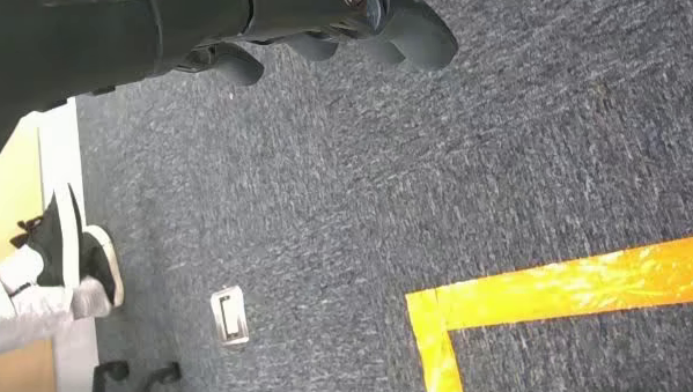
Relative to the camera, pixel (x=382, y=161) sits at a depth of 31 in.
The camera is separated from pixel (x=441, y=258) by 28 in.
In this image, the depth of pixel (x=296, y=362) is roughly 39 in.
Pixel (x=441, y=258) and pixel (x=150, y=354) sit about 45 in from each other.
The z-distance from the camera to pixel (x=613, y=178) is 22 in.
